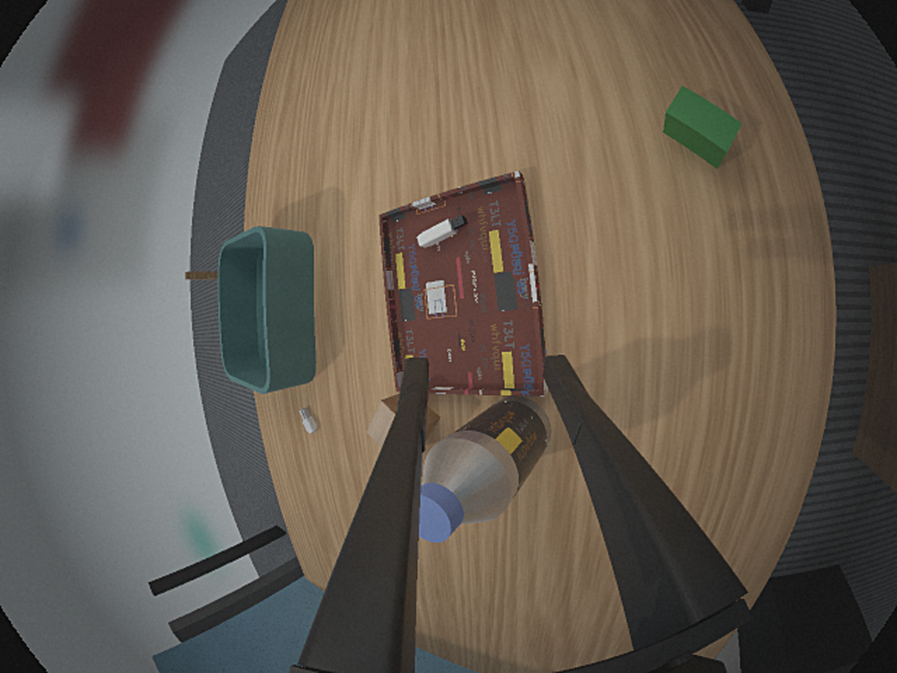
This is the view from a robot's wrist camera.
TCP to the block located at [700, 126] along tool axis = 7.3cm.
depth to the tray located at [467, 290] = 27.1cm.
fingertip plane to the bin located at [279, 309] = 21.2cm.
the block located at [700, 126] alignment move from the gripper's centerline = Right: 15.1cm, up: 13.1cm.
